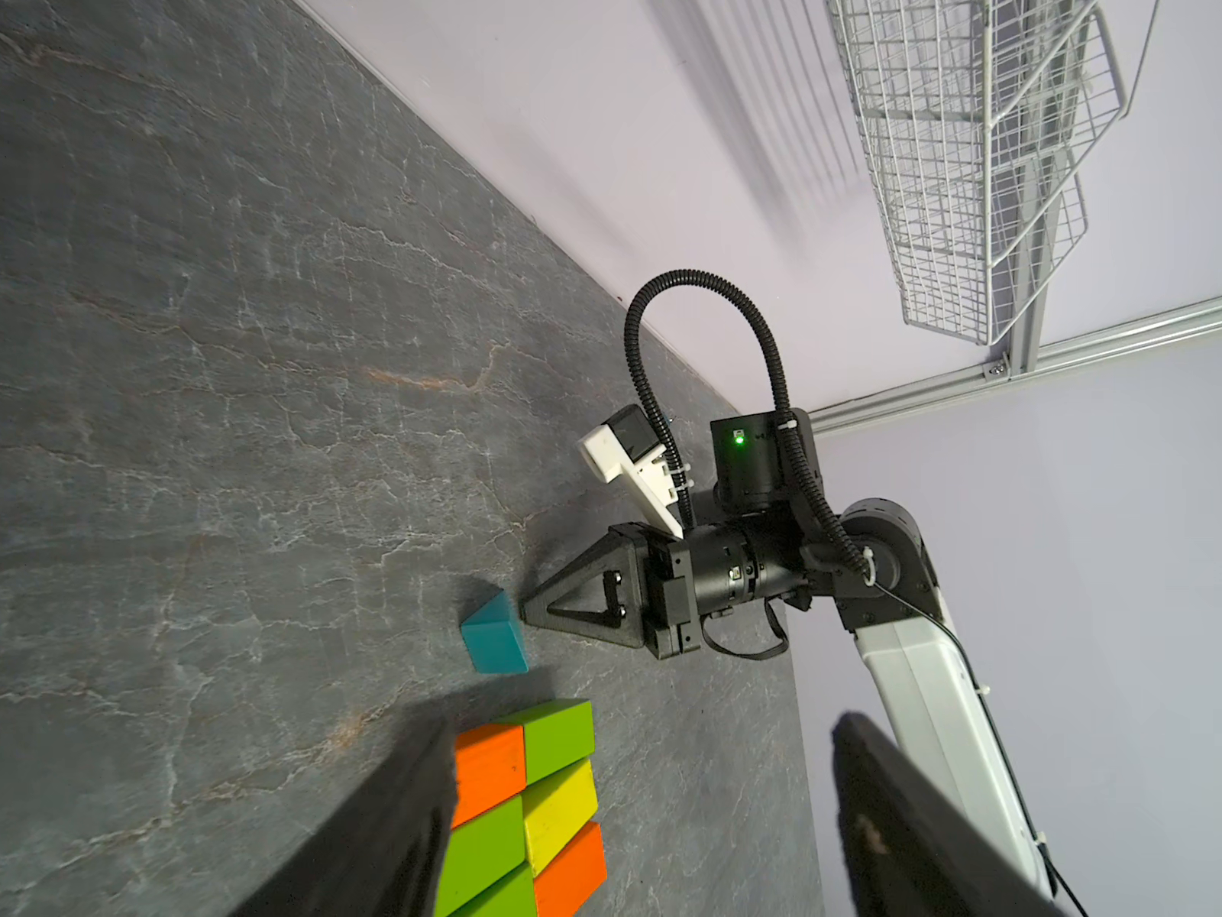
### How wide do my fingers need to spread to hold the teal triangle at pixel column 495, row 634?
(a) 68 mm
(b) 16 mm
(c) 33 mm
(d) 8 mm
c

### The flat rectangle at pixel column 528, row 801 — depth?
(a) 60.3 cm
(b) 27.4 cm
b

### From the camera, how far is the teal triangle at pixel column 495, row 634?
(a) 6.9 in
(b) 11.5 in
b

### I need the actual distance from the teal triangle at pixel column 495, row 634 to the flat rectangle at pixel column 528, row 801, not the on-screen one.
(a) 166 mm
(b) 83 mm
b

